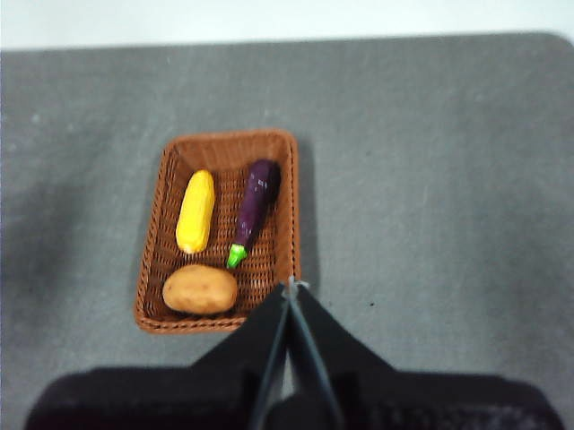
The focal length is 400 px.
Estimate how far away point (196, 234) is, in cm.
52.7
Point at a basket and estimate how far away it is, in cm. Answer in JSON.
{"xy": [221, 231], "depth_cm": 56.9}
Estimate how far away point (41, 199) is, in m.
0.626
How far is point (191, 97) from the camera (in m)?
0.714
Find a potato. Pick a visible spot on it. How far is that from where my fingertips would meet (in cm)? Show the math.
Where the fingertips would meet: at (293, 291), depth ~ 13.4 cm
Potato: at (198, 289), depth ~ 46.8 cm
Ahead = object depth - fingertip depth = 46.8 - 13.4 = 33.4 cm
Right of the fingertips ~ -11.0 cm
Down from the fingertips ~ 6.2 cm
Total distance = sqrt(ahead**2 + right**2 + down**2) = sqrt(33.4**2 + (-11.0)**2 + 6.2**2) = 35.7 cm
